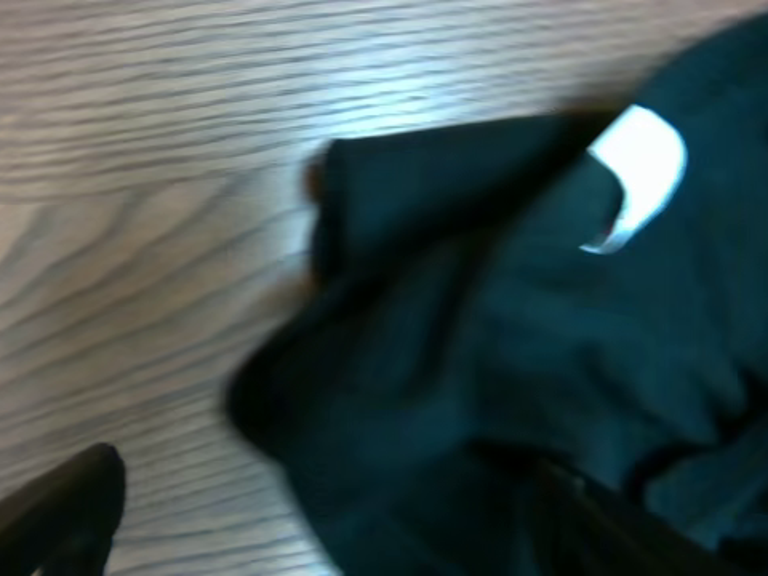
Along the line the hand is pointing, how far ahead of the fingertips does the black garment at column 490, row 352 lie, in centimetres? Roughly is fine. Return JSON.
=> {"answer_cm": 8}
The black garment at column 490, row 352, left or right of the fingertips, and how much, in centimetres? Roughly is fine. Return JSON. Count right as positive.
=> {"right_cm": 6}
